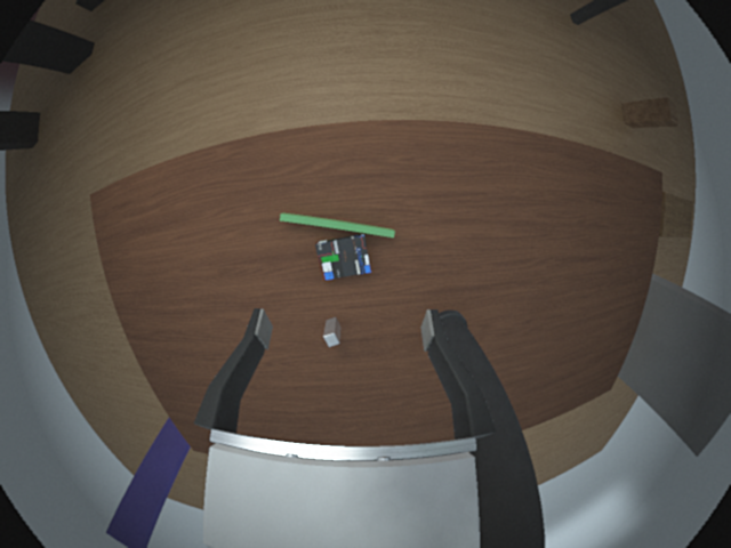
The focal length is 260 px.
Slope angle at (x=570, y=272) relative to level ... 0 degrees
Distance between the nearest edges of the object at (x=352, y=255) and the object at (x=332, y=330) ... 9.1 cm
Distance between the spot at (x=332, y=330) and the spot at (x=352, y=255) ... 14.9 cm
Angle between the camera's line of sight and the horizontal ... 71 degrees
